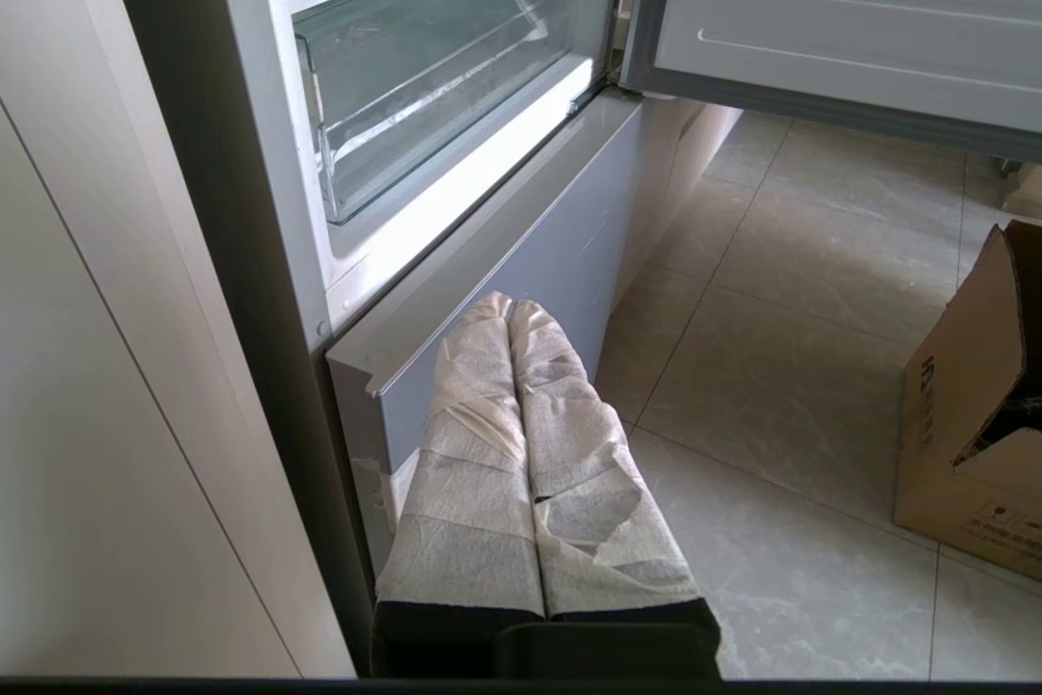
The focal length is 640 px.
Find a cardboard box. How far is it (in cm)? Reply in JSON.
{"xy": [980, 493], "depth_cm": 109.5}
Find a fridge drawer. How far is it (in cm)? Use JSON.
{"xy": [534, 247], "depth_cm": 60.8}
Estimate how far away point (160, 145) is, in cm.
31.4
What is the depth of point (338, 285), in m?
0.465
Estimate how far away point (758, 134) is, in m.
2.489
